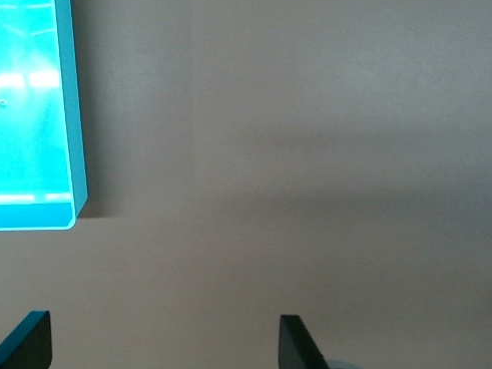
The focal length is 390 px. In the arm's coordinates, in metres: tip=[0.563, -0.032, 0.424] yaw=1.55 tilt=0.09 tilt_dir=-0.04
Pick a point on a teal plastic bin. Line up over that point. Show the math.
Teal plastic bin: at (73, 125)
Where the gripper would land: (184, 181)
Error right in the picture ≈ -0.148 m
Error up in the picture ≈ 0.086 m
Picture right, in the arm's axes = (cos(yaw), sin(yaw)) = (cos(1.55), sin(1.55)) = (0.021, 1.000)
Picture up, in the arm's axes = (-sin(yaw), cos(yaw)) = (-1.000, 0.021)
Move = error right × picture right + error up × picture up = -0.148 × (0.021, 1.000) + 0.086 × (-1.000, 0.021) = (-0.089, -0.146) m
Goal = tip + move = (0.563, -0.032) + (-0.089, -0.146) = (0.474, -0.178) m
Distance to move = √((-0.089)² + (-0.146)²) = 0.171 m
Already lined up (within 0.02 m)? 0.171 ≥ 0.02, so no
